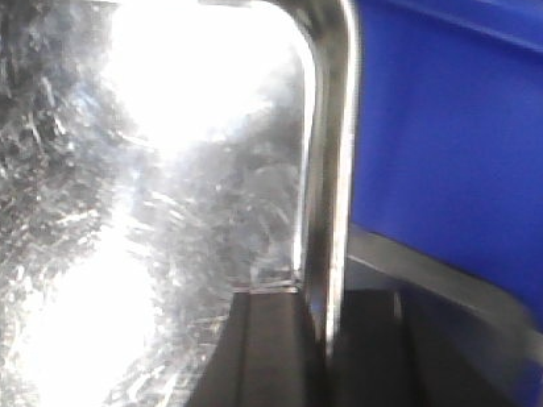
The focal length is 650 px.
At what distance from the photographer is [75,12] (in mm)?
160

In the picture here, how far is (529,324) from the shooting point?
342mm

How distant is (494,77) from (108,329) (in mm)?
196

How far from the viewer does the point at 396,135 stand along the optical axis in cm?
32.4

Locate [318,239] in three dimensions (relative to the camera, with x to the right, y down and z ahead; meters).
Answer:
(0.010, 0.008, 0.141)

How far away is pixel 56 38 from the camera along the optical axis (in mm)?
157

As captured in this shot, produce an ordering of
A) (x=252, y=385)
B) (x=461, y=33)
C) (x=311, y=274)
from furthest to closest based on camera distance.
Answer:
1. (x=461, y=33)
2. (x=311, y=274)
3. (x=252, y=385)

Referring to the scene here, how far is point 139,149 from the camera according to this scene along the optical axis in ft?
0.506

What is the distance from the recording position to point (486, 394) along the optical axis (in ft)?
0.267

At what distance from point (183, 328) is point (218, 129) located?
1.84 inches

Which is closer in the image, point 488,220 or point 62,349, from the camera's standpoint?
point 62,349

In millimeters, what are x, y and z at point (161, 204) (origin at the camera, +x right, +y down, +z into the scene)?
(-26, 0, 154)

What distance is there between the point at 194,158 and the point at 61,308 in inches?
1.86

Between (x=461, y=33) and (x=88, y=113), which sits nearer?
(x=88, y=113)

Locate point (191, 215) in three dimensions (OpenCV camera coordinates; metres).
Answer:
(-0.018, 0.003, 0.153)

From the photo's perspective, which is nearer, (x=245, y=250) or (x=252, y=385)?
(x=252, y=385)

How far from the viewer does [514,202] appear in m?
0.312

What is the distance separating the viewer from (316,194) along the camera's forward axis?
0.147 meters

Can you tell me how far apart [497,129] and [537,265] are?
81 mm

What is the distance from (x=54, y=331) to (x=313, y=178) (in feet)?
0.231

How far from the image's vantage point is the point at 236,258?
0.151 metres

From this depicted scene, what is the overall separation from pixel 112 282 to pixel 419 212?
0.738 ft

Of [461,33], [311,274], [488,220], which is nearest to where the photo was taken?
[311,274]
